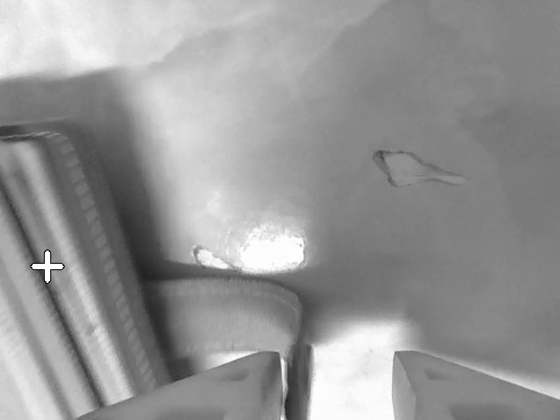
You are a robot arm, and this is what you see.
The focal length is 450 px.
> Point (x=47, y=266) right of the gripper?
no
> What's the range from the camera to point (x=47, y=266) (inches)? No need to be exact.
The camera's distance to point (x=47, y=266) comes out to 4 inches.
